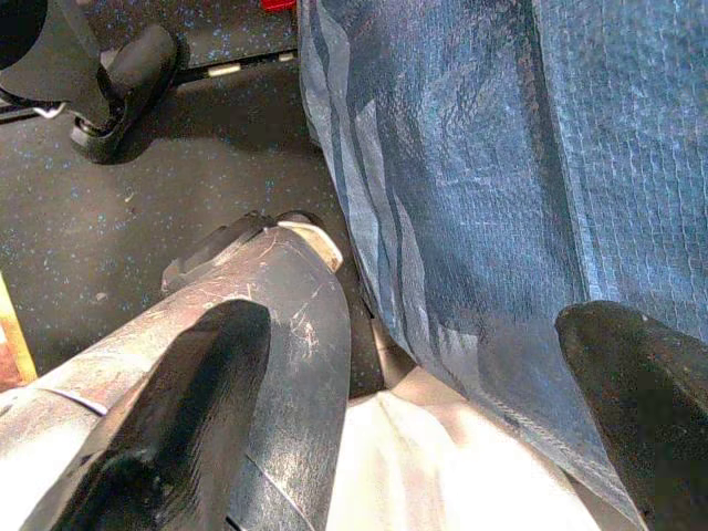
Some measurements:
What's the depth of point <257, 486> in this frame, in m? 0.097
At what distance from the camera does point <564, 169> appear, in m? 0.125
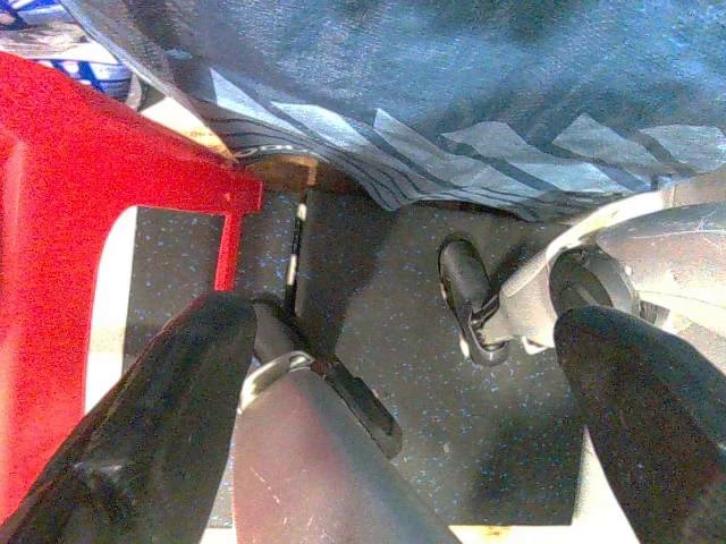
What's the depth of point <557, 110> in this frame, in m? 0.258
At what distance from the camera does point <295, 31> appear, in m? 0.204
